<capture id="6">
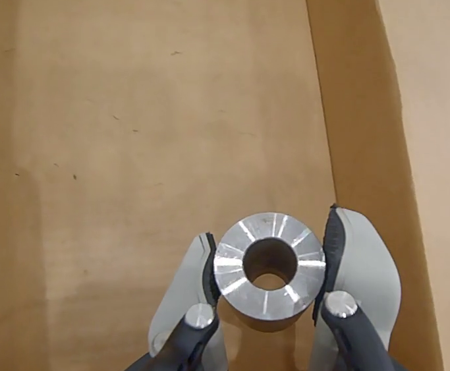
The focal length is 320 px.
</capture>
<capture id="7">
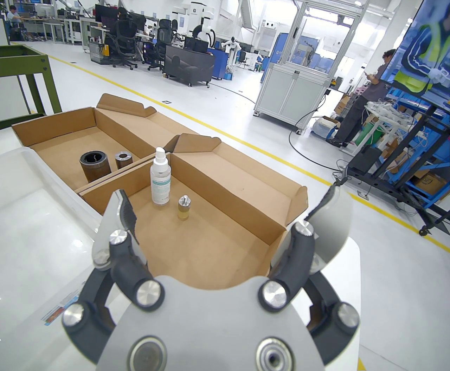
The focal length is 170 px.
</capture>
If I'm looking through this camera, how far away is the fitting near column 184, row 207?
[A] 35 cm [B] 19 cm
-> A
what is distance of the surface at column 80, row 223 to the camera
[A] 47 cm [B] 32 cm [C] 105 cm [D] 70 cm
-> B
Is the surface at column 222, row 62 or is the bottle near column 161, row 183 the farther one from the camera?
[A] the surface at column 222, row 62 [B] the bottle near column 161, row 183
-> A
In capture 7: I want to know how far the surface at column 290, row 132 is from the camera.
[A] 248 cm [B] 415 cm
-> A
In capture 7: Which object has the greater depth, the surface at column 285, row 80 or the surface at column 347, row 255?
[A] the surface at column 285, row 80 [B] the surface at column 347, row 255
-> A
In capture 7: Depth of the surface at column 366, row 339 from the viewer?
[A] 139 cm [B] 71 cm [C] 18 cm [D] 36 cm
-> B
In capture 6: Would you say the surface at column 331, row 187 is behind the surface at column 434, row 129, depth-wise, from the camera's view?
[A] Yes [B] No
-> A
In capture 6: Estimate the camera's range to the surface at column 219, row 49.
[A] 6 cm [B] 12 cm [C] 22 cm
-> C
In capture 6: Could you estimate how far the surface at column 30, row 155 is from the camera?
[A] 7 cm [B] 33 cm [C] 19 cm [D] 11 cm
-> C
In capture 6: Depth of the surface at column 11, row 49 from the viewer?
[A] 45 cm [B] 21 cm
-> B
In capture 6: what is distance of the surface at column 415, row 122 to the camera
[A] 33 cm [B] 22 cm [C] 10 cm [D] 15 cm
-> D
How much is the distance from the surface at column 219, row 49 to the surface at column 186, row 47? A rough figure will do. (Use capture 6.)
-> 2 cm
